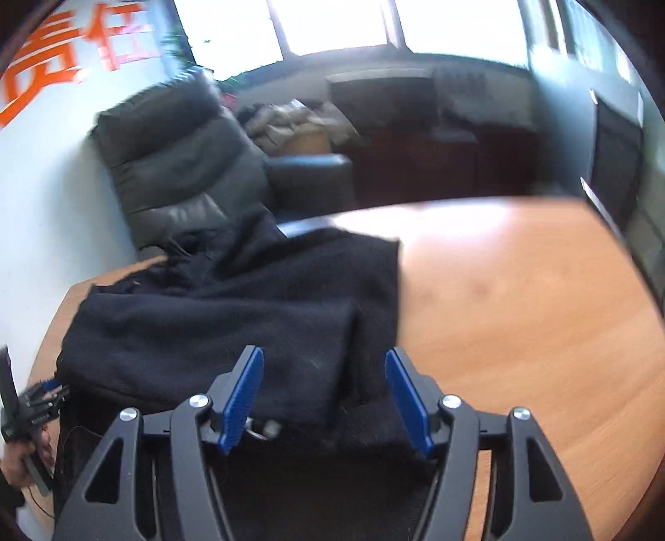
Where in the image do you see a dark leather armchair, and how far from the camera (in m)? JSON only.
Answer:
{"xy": [179, 167], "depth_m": 0.781}

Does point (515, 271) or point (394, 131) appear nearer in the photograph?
point (515, 271)

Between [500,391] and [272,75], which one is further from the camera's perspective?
[272,75]

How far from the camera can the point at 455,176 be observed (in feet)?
3.616

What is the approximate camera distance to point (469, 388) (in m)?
0.238

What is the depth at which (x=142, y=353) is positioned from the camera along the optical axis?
251 millimetres

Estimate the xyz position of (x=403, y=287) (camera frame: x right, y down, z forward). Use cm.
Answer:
(11.1, 1.1, 35.2)

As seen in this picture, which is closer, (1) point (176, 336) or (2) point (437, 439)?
(2) point (437, 439)

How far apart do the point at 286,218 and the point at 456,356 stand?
2.706 ft

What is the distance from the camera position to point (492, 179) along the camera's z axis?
3.724 ft

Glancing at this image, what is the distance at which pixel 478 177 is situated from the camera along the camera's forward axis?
1.125 metres

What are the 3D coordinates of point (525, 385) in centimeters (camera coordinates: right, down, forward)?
(24.2, 12.7, 21.9)

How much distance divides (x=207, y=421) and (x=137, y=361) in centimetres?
26.5

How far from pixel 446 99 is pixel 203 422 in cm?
169.8

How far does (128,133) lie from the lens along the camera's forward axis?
0.591m

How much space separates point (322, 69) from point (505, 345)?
158.2 cm

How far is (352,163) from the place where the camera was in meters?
1.069

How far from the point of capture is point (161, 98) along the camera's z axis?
2.037 feet
